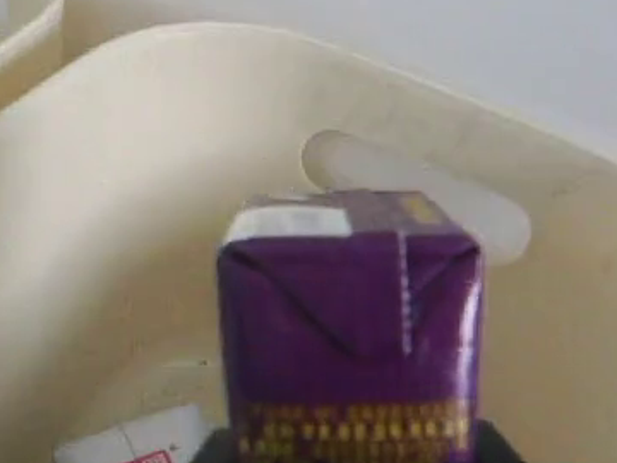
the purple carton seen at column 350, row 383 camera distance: 8.4 centimeters
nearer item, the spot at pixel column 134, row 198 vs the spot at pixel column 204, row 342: the spot at pixel column 134, row 198
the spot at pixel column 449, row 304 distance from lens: 8.3 centimeters
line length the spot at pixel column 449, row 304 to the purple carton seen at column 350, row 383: 1.3 centimeters
